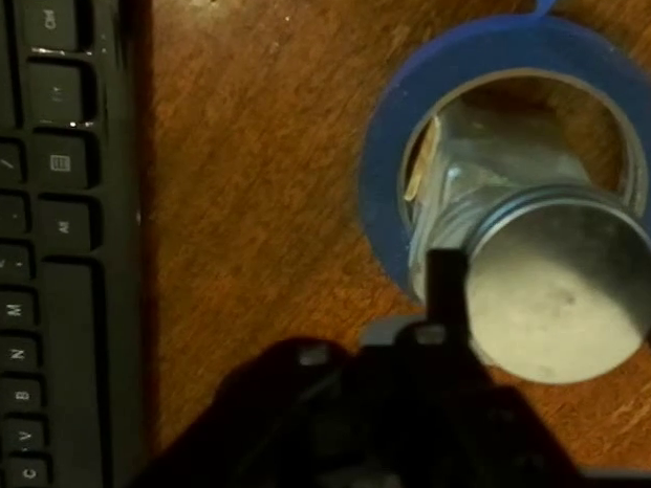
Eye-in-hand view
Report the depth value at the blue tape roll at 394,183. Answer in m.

That's 0.248 m.

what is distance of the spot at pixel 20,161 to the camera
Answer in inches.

Close to 10.7 in.

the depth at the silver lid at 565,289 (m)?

It's about 0.161 m away.

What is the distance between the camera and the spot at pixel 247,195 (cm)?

About 28.5 cm from the camera.

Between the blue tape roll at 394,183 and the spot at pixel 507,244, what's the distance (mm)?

~91 mm

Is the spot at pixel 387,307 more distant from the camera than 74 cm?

no

